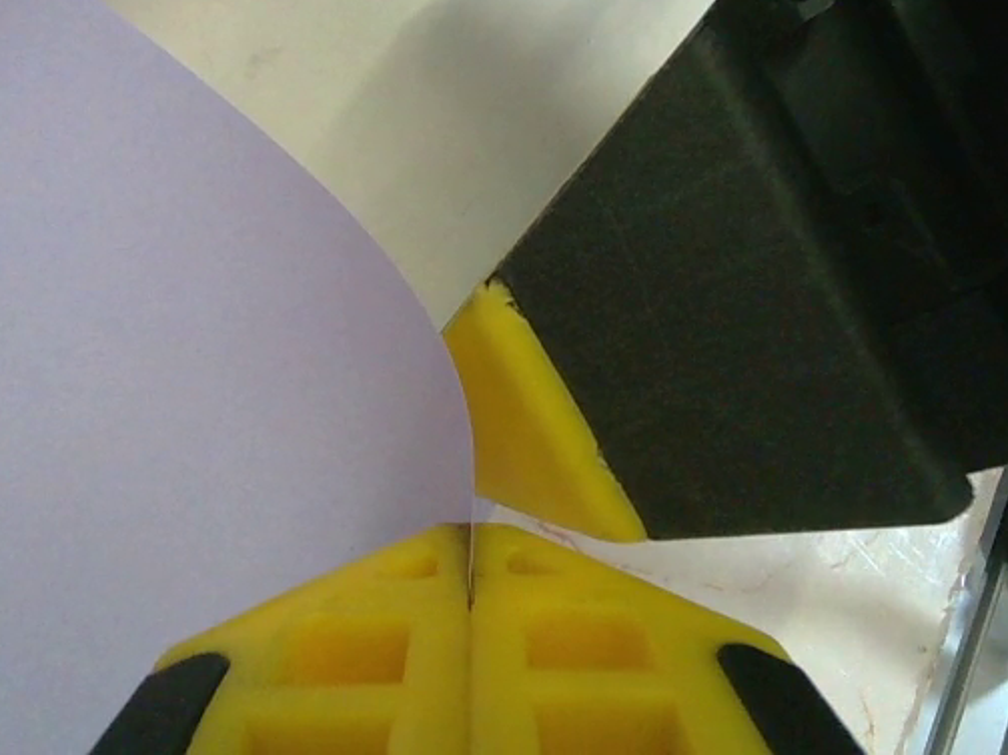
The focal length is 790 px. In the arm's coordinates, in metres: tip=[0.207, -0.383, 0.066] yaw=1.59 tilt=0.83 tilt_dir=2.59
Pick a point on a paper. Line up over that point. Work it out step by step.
Paper: at (79, 395)
Going straight down, the gripper lands at: (332, 533)
Error right in the picture ~ -0.041 m
Error up in the picture ~ 0.022 m
Picture right, in the arm's axes = (cos(yaw), sin(yaw)) = (cos(1.59), sin(1.59)) = (-0.019, 1.000)
Picture up, in the arm's axes = (-sin(yaw), cos(yaw)) = (-1.000, -0.019)
Move = error right * picture right + error up * picture up = -0.041 * (-0.019, 1.000) + 0.022 * (-1.000, -0.019) = (-0.021, -0.041) m
Target = tip + move = (0.207, -0.383) + (-0.021, -0.041) = (0.186, -0.424) m
Distance to move = sqrt((-0.021)**2 + (-0.041)**2) = 0.046 m
Lined up already (within 0.02 m)? 0.046 >= 0.02, so no
